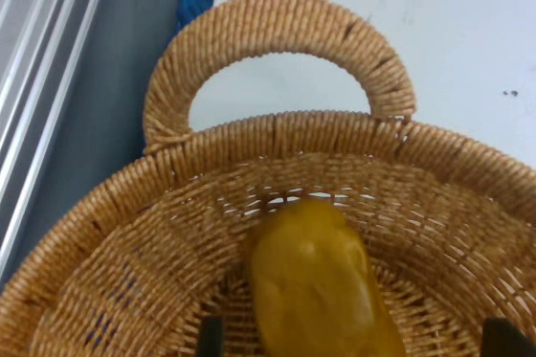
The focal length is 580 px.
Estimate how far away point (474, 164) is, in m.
0.22
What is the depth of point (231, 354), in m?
0.28
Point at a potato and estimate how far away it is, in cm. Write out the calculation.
Position in the image: (324, 306)
Opposite edges: (259, 335), (377, 286)
Apparent span = sqrt((377 - 259)^2 + (335 - 286)^2) = 128 px
Real span ≈ 5.0 cm
Depth = focal length * real span / apparent span = 580 * 5.0 / 128 = 22.7 cm
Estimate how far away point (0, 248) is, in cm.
38.7
